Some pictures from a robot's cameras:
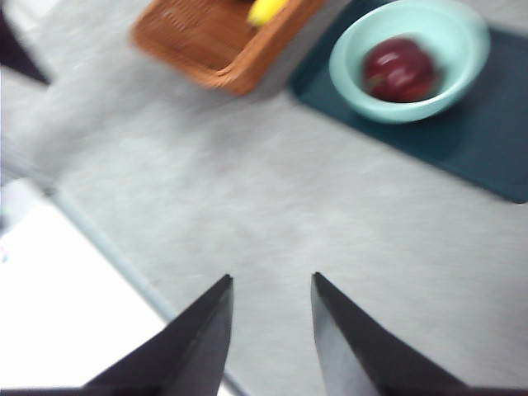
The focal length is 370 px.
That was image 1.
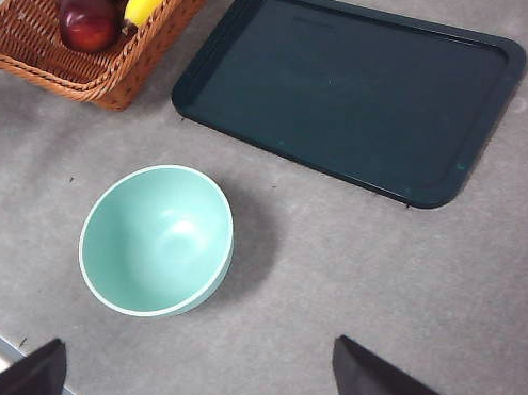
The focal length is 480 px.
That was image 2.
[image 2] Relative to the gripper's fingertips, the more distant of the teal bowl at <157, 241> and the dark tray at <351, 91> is the dark tray.
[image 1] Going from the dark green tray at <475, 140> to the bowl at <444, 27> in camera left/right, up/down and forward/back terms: 2 cm left, 10 cm up and 1 cm forward.
